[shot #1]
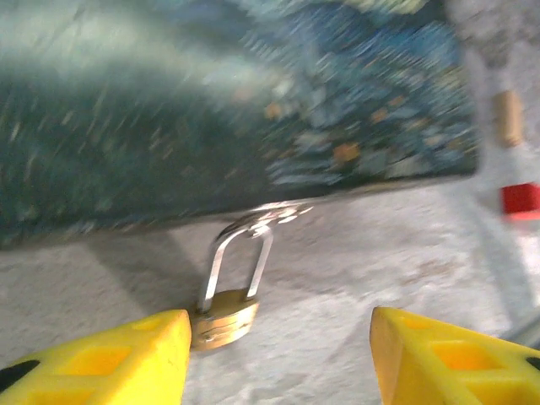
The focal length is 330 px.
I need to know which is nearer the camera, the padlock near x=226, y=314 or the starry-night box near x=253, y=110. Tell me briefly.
Should be the starry-night box.
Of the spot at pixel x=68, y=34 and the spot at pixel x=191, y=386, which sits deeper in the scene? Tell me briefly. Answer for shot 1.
The spot at pixel x=191, y=386 is the farther one.
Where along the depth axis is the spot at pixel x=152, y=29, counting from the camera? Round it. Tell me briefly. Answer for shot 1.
Roughly 8 centimeters from the viewpoint.
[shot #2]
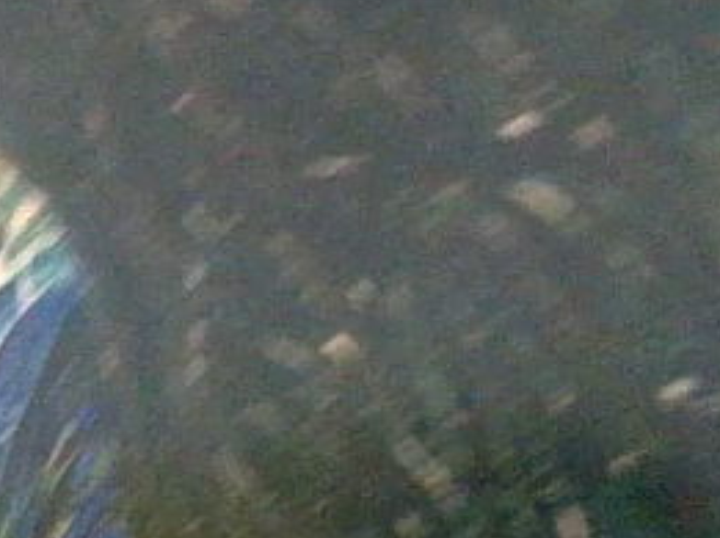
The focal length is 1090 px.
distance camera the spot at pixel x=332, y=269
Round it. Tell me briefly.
Approximately 17 centimeters.
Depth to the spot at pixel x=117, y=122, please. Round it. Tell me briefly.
That's 19 centimeters.
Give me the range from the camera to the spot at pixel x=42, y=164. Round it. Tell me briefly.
Roughly 20 centimeters from the viewpoint.
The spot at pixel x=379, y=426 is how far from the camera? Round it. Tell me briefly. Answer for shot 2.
Estimated at 16 centimeters.
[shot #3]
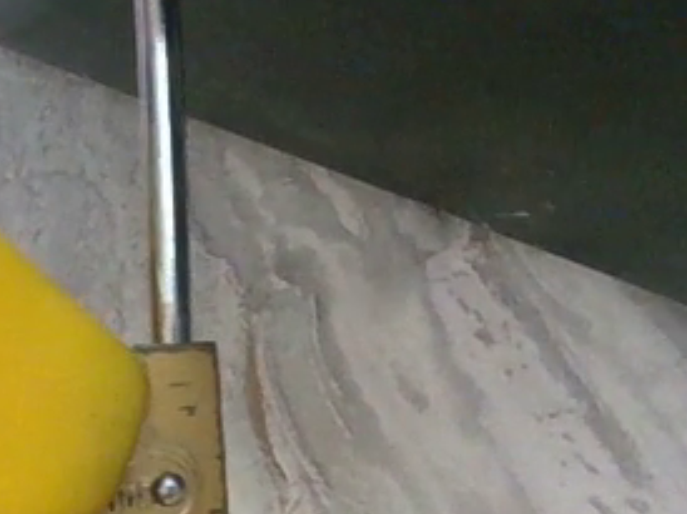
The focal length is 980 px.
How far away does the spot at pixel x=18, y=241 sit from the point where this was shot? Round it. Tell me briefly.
18 centimeters.
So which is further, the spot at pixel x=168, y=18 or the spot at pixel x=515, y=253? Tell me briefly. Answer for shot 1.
the spot at pixel x=515, y=253
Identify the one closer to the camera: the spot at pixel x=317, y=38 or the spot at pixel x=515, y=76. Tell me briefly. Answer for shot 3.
The spot at pixel x=515, y=76, I think.
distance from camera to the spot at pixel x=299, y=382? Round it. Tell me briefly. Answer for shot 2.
It's roughly 17 centimeters from the lens.
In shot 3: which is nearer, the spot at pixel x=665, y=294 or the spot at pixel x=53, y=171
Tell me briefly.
the spot at pixel x=665, y=294
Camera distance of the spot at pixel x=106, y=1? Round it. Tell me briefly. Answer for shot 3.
Approximately 16 centimeters.
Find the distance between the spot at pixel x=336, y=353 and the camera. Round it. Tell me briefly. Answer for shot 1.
Somewhere near 20 centimeters.
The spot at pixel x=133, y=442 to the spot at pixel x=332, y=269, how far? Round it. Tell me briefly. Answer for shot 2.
The distance is about 5 centimeters.
